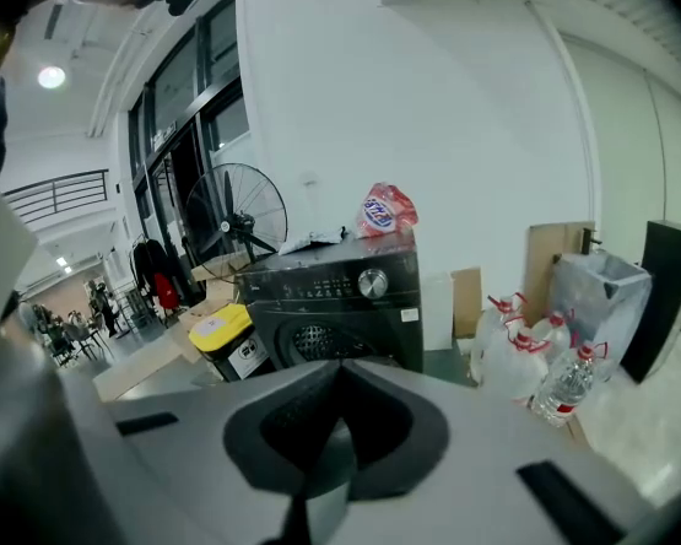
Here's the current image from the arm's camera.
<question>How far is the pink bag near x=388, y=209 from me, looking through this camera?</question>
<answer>Approximately 62.2 centimetres.</answer>
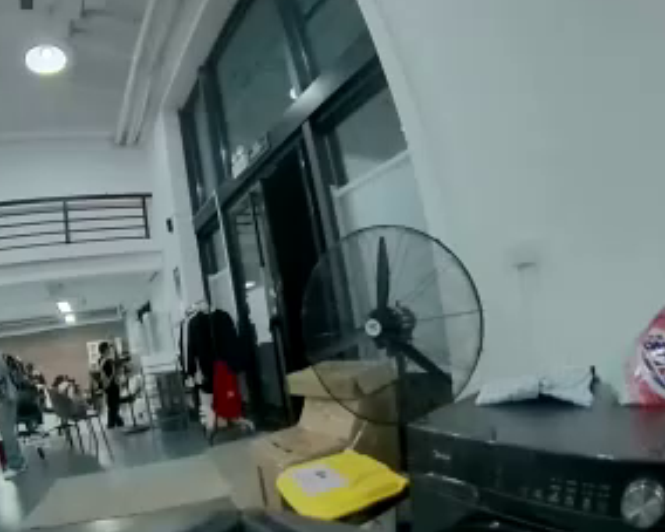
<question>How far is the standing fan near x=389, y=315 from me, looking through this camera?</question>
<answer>Approximately 140.9 centimetres.</answer>
